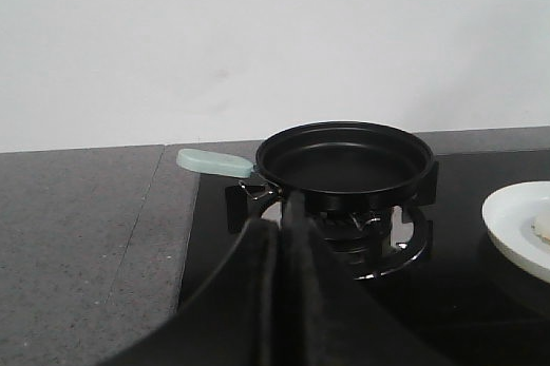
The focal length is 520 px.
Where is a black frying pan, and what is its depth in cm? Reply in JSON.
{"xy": [349, 167], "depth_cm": 54.2}
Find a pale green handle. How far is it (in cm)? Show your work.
Position in the image: (206, 161)
Endpoints: (176, 157), (252, 169)
Size in the image = sqrt((252 - 176)^2 + (169 - 157)^2) = 77 px
Real size: about 6.4 cm
Distance from the camera = focal length * real size / size in the image = 520 * 6.4 / 77 = 43.2 cm
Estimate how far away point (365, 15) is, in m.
0.721
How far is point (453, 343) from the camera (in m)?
0.380
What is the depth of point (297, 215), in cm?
11.9
